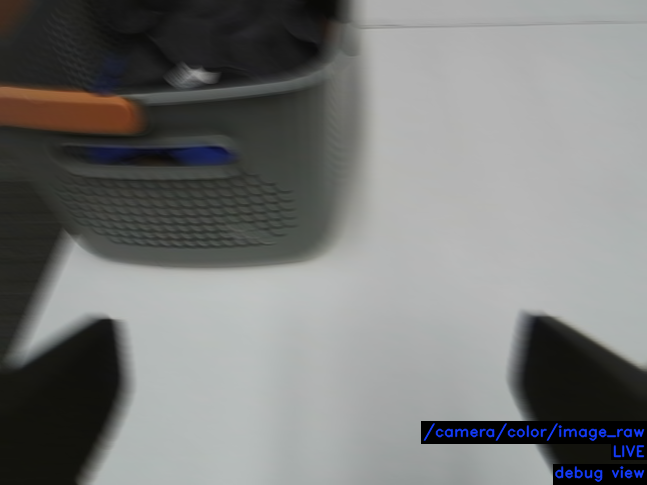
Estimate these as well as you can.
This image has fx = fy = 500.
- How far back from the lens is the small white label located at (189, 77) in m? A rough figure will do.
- I'd estimate 0.47 meters.
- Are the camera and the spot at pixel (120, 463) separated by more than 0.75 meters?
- no
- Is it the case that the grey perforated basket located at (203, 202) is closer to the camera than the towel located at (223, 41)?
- yes
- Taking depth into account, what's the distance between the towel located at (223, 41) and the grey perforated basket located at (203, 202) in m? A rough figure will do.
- Somewhere around 0.23 meters.
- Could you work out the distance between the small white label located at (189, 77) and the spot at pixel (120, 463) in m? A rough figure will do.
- Looks like 0.32 meters.
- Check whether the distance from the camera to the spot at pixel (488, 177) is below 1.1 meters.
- yes
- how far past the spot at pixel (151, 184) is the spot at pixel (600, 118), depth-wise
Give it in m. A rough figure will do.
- Just about 0.19 meters.
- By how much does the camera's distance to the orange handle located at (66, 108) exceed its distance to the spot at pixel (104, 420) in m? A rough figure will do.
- 0.18 meters.
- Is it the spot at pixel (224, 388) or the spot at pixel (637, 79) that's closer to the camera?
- The spot at pixel (224, 388) is nearer.
